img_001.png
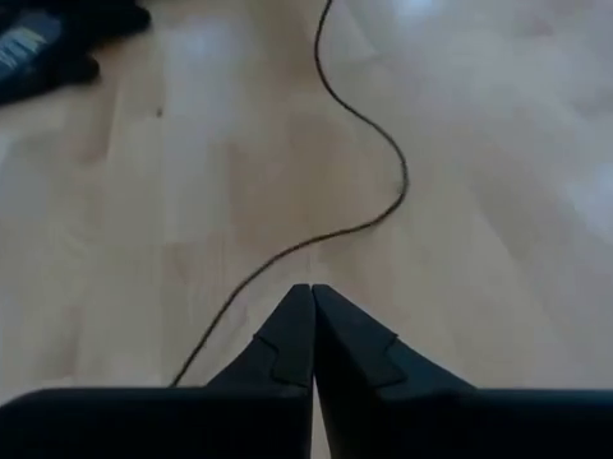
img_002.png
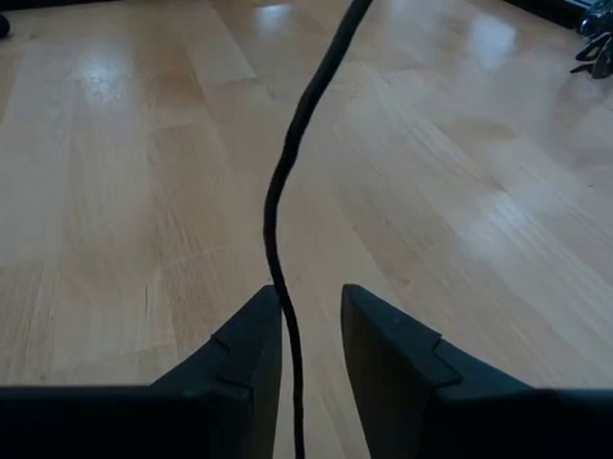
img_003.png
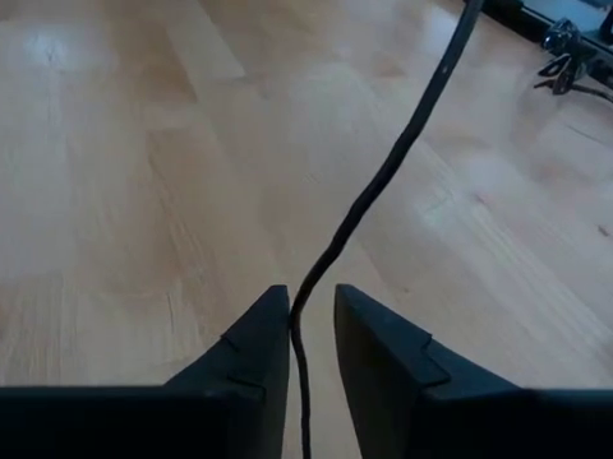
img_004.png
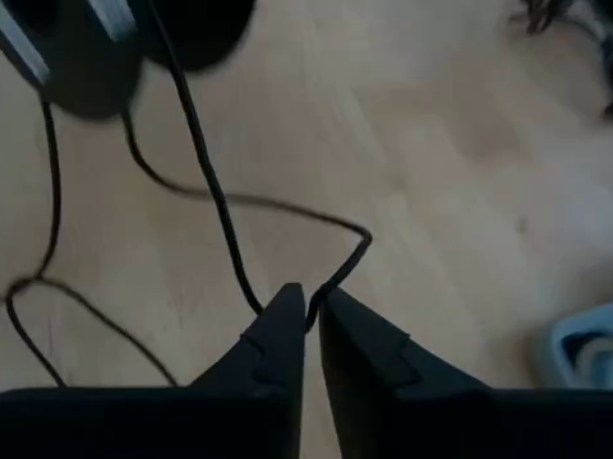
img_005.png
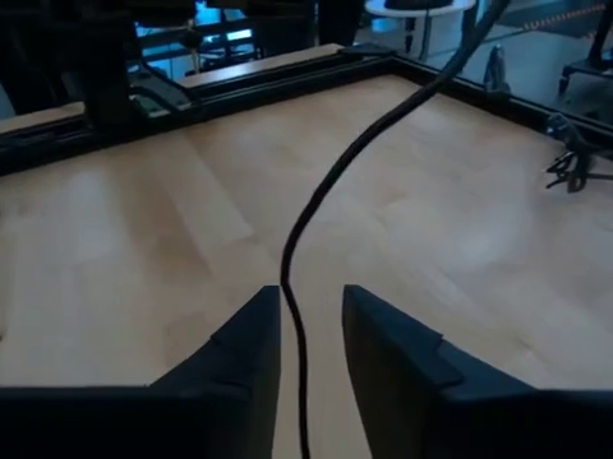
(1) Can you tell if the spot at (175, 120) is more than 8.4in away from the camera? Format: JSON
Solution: {"result": true}
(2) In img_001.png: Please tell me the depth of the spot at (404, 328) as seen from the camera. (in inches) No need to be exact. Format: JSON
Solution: {"result_in": 7}
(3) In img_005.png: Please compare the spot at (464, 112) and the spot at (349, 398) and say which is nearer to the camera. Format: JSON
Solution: {"result": "spot at (349, 398)"}
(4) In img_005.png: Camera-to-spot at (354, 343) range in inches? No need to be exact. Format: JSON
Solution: {"result_in": 4}
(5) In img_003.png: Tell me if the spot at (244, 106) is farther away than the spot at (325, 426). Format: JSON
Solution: {"result": true}
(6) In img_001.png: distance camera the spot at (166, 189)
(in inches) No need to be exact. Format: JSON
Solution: {"result_in": 10}
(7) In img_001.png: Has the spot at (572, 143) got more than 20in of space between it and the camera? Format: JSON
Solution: {"result": false}
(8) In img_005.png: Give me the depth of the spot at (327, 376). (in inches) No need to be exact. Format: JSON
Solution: {"result_in": 8}
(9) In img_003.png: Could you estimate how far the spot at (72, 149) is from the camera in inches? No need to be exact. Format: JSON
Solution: {"result_in": 9}
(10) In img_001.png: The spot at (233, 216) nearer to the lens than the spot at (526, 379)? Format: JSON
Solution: {"result": false}
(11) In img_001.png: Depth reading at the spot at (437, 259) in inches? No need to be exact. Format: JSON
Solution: {"result_in": 8}
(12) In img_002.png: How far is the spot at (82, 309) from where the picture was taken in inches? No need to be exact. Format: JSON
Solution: {"result_in": 6}
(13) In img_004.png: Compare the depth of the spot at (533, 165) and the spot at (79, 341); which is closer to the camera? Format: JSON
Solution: {"result": "spot at (79, 341)"}
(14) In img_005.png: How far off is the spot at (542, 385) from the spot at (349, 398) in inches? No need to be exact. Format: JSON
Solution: {"result_in": 4}
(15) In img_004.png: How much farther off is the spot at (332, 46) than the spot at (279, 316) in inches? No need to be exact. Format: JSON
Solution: {"result_in": 7}
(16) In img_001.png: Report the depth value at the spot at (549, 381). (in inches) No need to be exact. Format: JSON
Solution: {"result_in": 7}
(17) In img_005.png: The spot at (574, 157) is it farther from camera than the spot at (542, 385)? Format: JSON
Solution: {"result": true}
